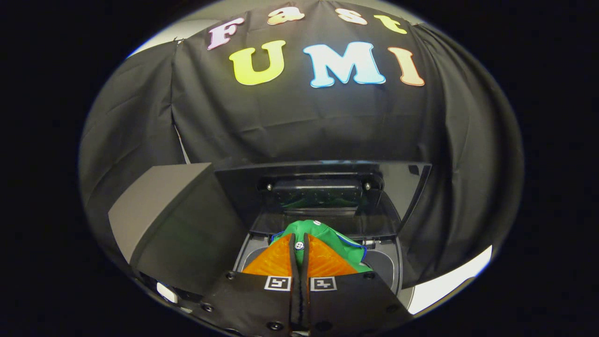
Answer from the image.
Next: the washing machine at 386,261 or the spot at pixel 390,73, which is closer to the camera?
The washing machine at 386,261, it seems.
Measure the straight-line distance from the spot at pixel 405,158 to the washing machine at 386,261.
Looks like 73.9 cm.
What's the z-distance of the spot at pixel 316,111 from the camera?
Close to 67.6 cm.
Estimate the distance from the camera to the spot at pixel 405,158.
75.8 cm from the camera.
